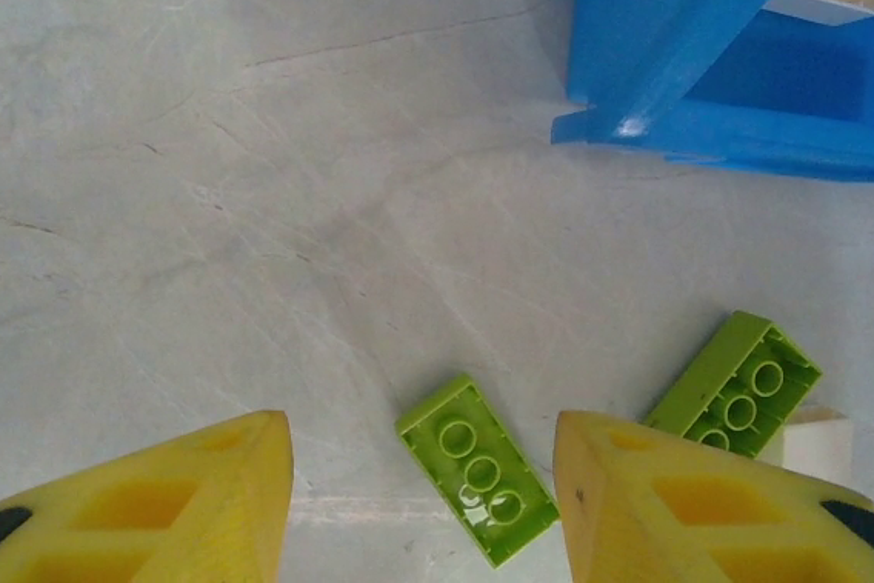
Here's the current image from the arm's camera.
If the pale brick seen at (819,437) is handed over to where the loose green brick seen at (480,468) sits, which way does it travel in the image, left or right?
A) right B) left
B
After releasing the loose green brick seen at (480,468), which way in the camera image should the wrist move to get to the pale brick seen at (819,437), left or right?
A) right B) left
A
